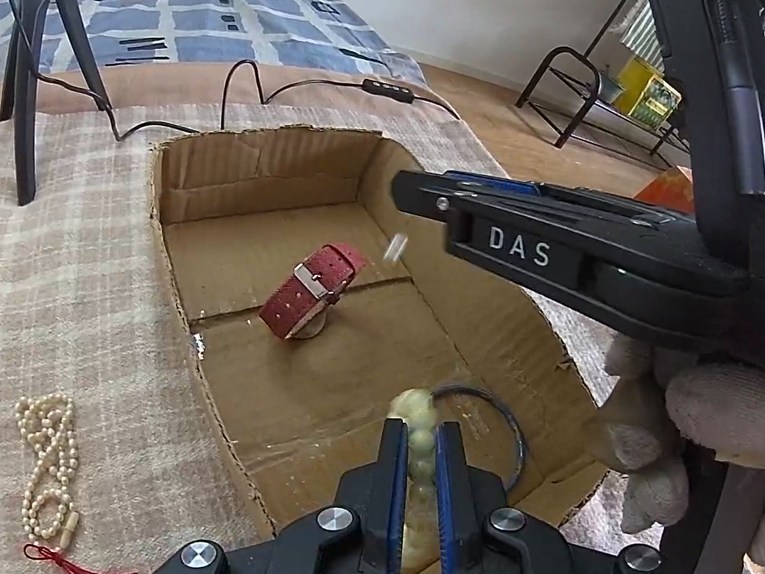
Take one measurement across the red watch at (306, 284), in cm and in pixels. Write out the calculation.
Physical span ≈ 2.3 cm
Opposite edges: (293, 273), (330, 304)
Span in the image = √((330 − 293)² + (304 − 273)²) = 48 px
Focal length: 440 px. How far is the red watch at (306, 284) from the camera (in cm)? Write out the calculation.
Depth = focal length × physical span / span in the image = 440 × 2.3 / 48 = 21.1 cm
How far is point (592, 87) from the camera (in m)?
1.495
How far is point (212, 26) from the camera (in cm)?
49.6
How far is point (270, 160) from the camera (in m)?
0.258
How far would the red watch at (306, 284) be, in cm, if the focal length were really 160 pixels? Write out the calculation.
Depth = focal length × physical span / span in the image = 160 × 2.3 / 48 = 7.7 cm
